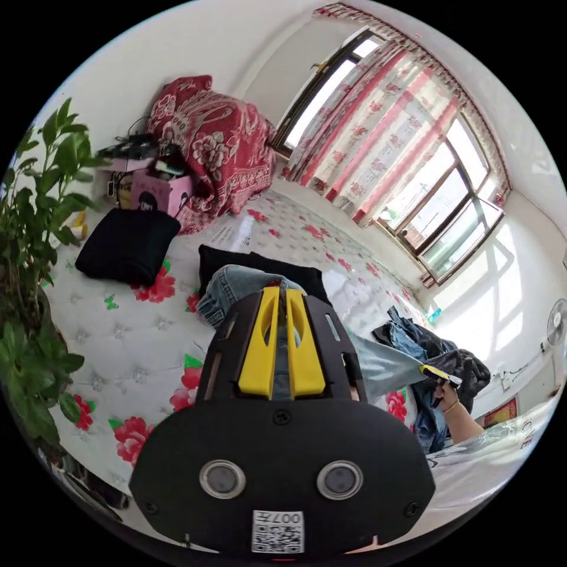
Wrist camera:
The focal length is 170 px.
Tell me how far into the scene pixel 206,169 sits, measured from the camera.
I'd say 19.4 inches.
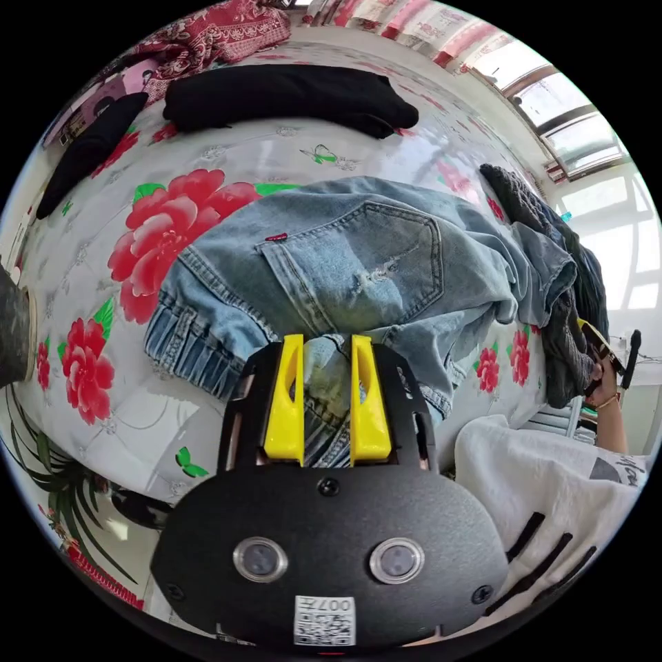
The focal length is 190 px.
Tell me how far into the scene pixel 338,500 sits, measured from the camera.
I'd say 1.7 inches.
